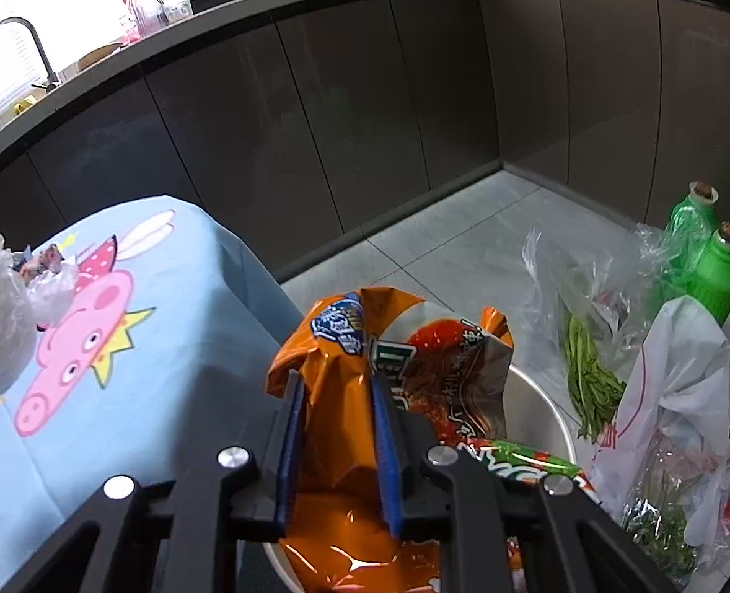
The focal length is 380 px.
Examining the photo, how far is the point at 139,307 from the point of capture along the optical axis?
8.68 inches

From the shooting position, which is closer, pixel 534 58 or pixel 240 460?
pixel 240 460

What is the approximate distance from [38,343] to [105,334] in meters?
0.097

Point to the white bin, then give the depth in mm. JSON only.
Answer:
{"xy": [543, 422], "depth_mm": 218}

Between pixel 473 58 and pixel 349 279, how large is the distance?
0.835 metres

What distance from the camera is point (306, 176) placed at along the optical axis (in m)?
0.995

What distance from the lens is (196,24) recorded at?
25.02 inches

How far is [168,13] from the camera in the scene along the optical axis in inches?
28.83

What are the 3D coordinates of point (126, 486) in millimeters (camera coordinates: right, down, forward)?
(-50, 41, 62)

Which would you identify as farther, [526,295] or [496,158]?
[496,158]

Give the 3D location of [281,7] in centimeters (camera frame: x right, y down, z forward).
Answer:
(-18.9, -69.8, 71.2)

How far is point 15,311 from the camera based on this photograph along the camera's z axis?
0.807 feet

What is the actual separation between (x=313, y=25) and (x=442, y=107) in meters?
0.494

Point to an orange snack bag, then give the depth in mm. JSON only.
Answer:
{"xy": [338, 372], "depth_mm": 118}

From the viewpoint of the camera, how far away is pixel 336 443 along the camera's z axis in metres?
0.114

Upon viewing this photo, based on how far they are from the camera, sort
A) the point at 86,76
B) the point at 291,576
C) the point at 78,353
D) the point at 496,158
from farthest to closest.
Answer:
1. the point at 496,158
2. the point at 86,76
3. the point at 78,353
4. the point at 291,576

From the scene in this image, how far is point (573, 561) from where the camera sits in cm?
4.7

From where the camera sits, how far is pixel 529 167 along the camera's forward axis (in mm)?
1223

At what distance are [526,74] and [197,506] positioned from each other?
1.295 metres
